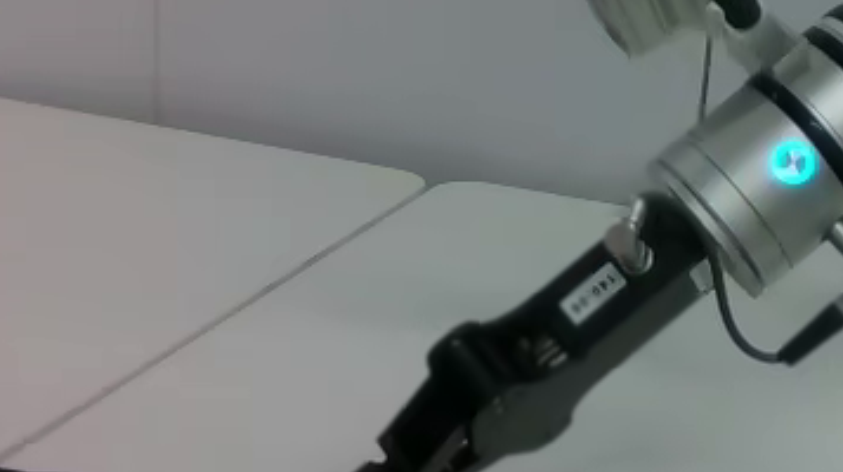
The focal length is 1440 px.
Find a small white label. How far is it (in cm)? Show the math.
Location: (608, 279)
Edge pixels: (568, 314), (619, 272)
Span in pixels = √((619 - 568)² + (314 - 272)²) = 66 px
Real span ≈ 2.2 cm
Depth = focal length × real span / span in pixels = 1440 × 2.2 / 66 = 48.0 cm
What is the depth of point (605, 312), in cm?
47.4
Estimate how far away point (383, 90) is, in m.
0.94
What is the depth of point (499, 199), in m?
0.90
